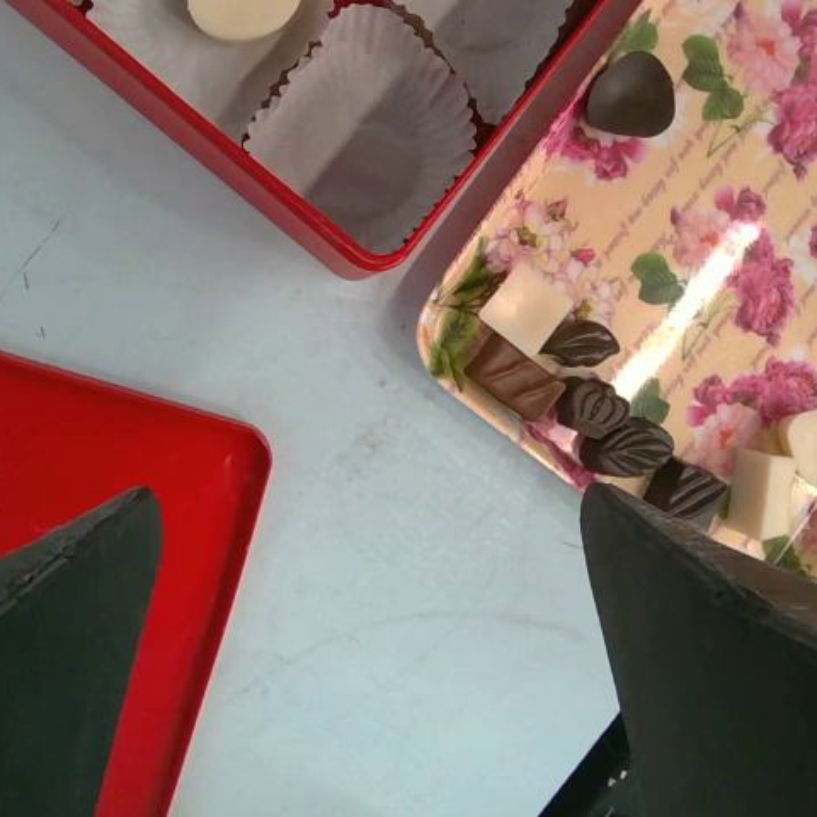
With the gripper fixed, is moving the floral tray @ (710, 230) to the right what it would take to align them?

No.

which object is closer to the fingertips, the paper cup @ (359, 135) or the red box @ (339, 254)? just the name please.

The red box.

